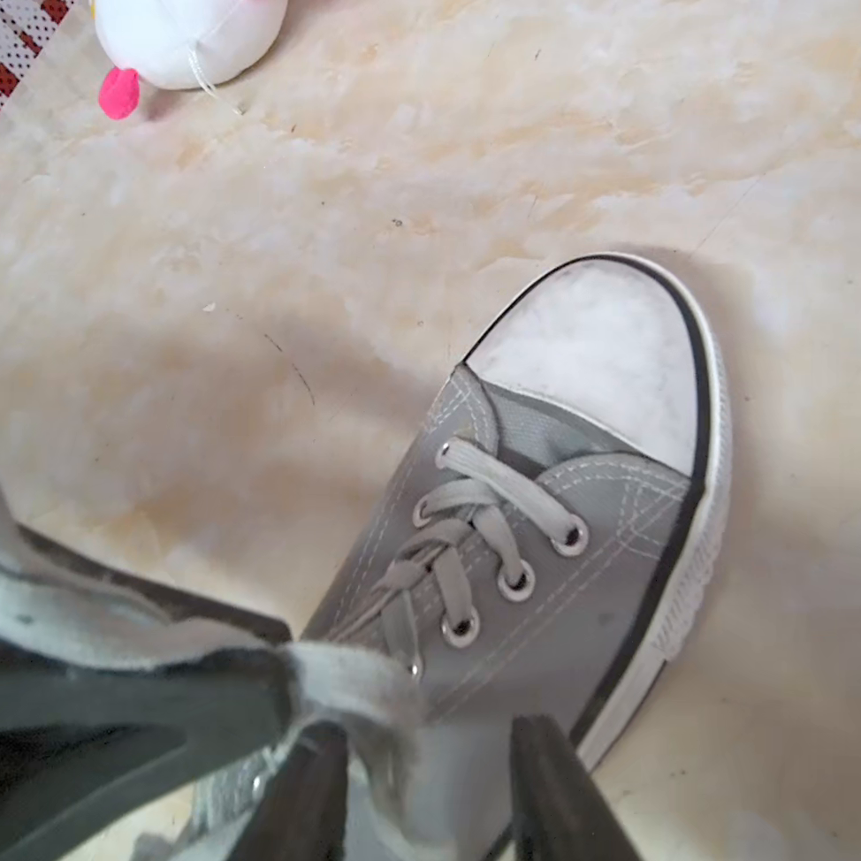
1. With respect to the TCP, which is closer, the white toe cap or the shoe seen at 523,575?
The shoe.
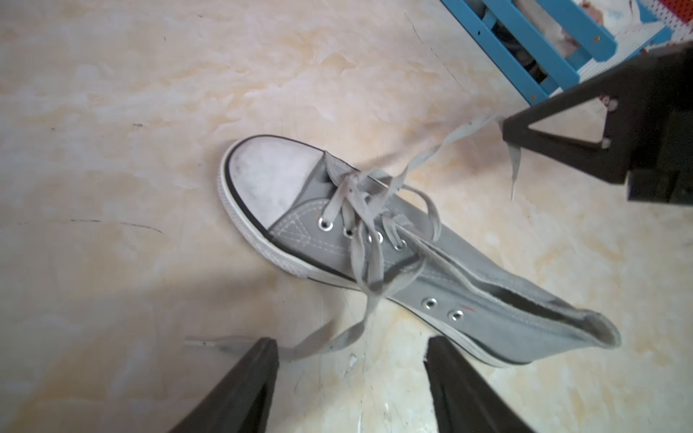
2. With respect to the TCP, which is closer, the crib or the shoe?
The shoe.
